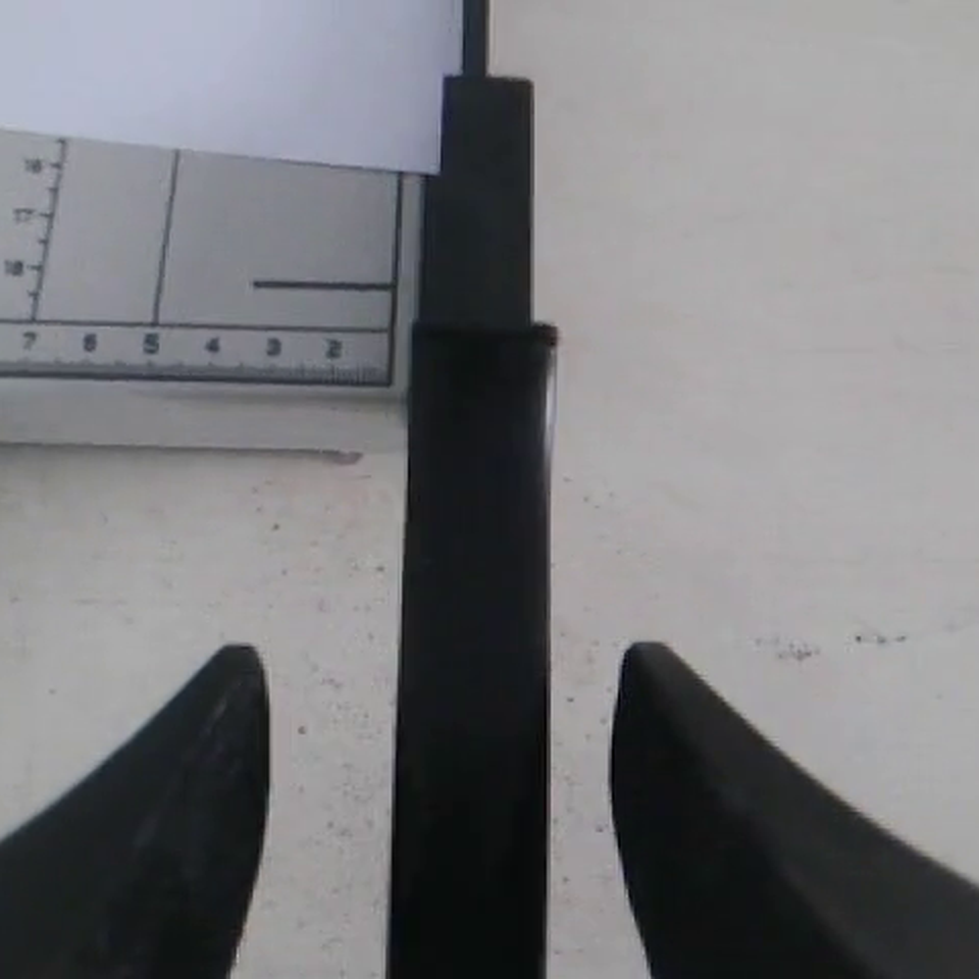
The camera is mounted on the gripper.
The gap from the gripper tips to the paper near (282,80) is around 12.2 centimeters.
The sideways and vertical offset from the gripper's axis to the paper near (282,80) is 2.9 centimeters to the left and 7.0 centimeters up.
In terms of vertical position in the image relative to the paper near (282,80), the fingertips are further down.
